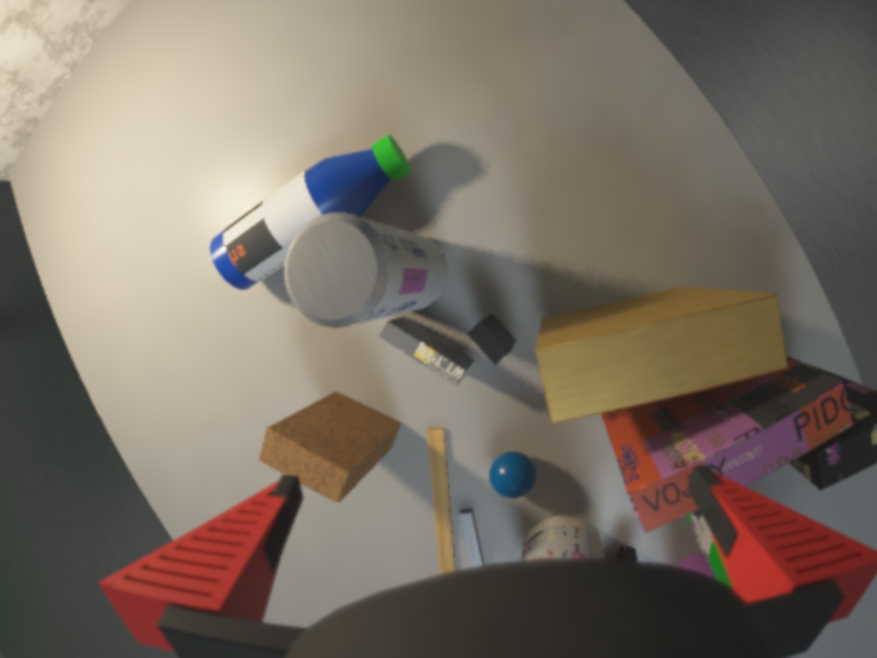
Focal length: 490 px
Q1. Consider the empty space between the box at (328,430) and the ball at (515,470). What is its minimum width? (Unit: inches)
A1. 2.9

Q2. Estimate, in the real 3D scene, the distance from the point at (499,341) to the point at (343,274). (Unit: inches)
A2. 4.2

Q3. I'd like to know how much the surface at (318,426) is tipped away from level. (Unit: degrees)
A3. 90

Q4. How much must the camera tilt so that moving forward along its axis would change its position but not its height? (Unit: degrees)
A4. 76

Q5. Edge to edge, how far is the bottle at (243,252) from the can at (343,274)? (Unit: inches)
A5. 0.9

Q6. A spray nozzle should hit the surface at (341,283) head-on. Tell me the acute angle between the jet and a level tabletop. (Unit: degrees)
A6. 90

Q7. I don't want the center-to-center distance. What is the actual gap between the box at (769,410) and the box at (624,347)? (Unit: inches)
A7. 0.5

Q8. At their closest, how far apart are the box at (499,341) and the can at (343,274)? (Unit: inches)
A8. 1.3

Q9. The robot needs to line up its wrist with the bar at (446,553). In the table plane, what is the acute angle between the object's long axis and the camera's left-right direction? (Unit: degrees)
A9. 86

